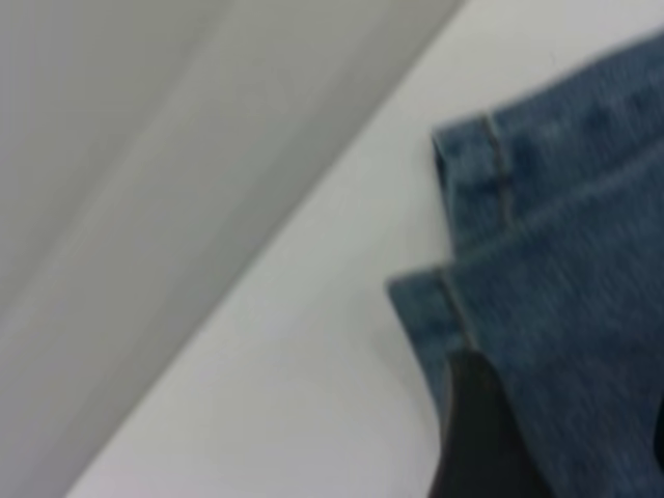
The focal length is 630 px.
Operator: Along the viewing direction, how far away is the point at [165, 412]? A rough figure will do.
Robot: 10 in
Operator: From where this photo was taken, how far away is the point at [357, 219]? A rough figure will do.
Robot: 10 in
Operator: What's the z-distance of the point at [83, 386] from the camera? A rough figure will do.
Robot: 12 in
